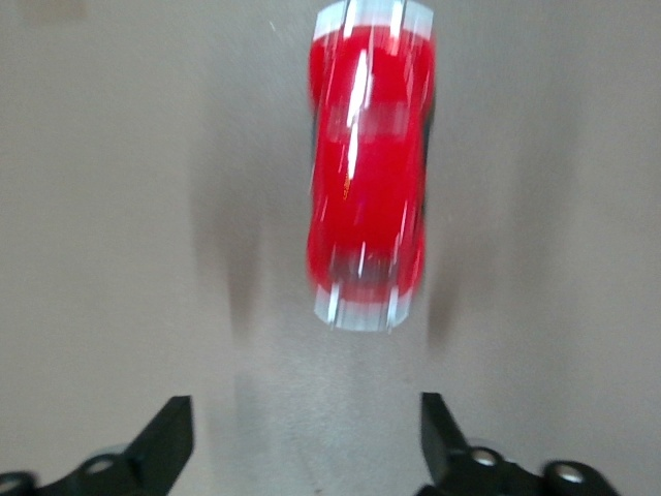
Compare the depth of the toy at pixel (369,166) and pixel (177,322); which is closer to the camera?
The toy at pixel (369,166) is closest.

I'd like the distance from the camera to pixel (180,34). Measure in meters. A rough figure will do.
Roughly 0.16m.

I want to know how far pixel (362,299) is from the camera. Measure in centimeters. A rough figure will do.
The depth is 14cm.

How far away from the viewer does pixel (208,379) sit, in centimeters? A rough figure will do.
Estimated at 19cm.

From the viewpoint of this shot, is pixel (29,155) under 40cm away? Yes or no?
yes

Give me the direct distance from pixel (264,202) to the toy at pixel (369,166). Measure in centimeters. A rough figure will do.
Looks like 6cm.

